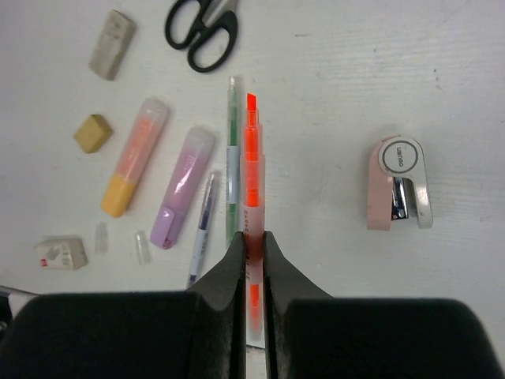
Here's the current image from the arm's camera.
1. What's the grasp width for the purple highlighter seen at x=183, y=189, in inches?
0.9 inches or so.
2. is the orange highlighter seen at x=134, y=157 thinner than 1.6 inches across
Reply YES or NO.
YES.
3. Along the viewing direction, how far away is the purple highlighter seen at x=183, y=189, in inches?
10.5 inches.
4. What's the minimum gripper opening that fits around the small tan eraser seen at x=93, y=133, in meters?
I'd say 0.025 meters.
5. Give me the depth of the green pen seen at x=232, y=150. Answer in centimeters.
The green pen seen at x=232, y=150 sits about 25.1 centimeters away.
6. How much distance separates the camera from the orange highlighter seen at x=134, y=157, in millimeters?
Maybe 273 millimeters.
